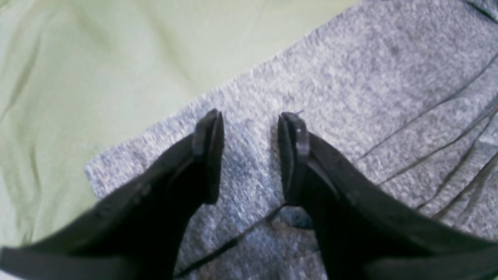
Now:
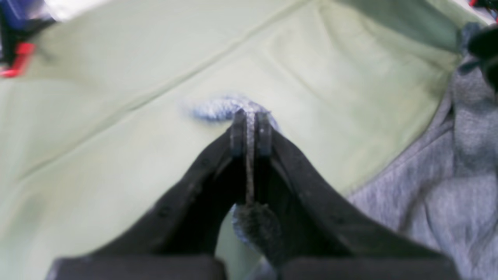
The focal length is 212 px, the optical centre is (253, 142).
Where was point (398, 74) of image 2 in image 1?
out of view
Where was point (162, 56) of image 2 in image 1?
out of view
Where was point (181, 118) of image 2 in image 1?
out of view
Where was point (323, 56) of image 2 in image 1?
out of view
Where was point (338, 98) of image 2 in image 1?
out of view
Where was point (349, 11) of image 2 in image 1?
out of view
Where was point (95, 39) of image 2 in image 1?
out of view
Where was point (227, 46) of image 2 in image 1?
out of view
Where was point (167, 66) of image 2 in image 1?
out of view
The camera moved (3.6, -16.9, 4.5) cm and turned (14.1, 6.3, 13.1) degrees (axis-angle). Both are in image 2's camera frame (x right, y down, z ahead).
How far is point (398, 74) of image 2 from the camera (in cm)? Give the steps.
Match in image 1: out of view, so can't triangulate
Estimated depth: about 24.2 cm
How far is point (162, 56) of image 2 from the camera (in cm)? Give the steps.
Match in image 1: out of view, so can't triangulate
Estimated depth: about 26.4 cm
